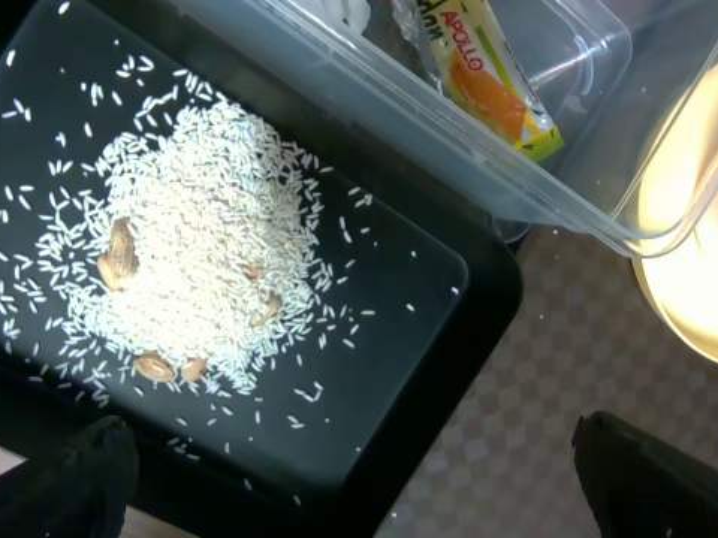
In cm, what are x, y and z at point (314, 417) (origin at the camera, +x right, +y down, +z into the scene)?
(-2.4, 8.0, 26.0)

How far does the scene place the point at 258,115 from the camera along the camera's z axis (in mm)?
238

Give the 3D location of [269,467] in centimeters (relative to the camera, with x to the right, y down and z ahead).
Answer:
(-4.8, 10.6, 25.9)

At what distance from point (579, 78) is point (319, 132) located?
0.483ft

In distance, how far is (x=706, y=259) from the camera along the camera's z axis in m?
0.291

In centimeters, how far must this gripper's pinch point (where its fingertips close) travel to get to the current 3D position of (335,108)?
15.8

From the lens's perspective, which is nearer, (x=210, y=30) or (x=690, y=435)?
(x=210, y=30)

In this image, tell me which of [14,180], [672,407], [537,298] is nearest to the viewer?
[14,180]

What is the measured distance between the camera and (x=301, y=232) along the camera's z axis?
24.8 cm

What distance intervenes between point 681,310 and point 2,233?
37.0 centimetres

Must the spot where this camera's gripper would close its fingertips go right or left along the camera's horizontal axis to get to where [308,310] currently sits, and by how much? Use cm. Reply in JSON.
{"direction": "left", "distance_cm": 2.4}

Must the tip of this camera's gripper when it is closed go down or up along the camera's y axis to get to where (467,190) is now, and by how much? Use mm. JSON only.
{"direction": "up", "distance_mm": 71}

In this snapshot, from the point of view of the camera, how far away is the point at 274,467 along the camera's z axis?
10.20 inches

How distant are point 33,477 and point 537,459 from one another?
11.07 inches

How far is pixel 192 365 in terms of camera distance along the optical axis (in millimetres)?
244

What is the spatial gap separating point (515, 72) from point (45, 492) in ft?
0.803

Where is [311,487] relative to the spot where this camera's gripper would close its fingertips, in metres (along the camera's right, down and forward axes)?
(-0.024, 0.086, 0.170)

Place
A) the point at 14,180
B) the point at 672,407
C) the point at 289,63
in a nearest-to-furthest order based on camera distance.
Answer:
1. the point at 289,63
2. the point at 14,180
3. the point at 672,407

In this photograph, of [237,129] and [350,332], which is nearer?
[237,129]

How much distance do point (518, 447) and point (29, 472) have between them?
270mm

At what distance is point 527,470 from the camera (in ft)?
0.950

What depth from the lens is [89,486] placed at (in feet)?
0.272

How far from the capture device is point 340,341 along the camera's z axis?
10.16 inches

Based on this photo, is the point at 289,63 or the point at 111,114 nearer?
the point at 289,63

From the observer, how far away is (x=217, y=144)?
23.6 centimetres

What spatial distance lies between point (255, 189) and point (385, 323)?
0.098 m

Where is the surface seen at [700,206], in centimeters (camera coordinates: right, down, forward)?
(12.0, -2.2, 17.1)
